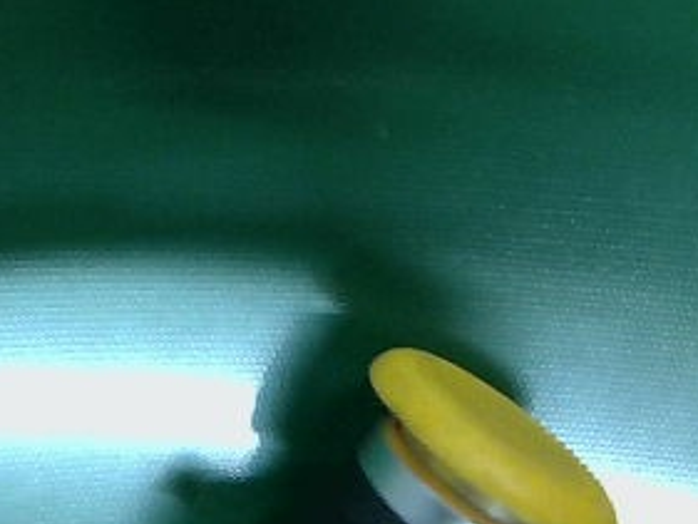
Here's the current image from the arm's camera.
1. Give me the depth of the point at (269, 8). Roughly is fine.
Around 6 in.
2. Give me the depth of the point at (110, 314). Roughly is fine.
Around 6 in.
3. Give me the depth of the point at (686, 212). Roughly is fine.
Around 7 in.
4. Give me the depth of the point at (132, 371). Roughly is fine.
Around 6 in.
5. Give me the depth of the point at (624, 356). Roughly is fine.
Around 7 in.
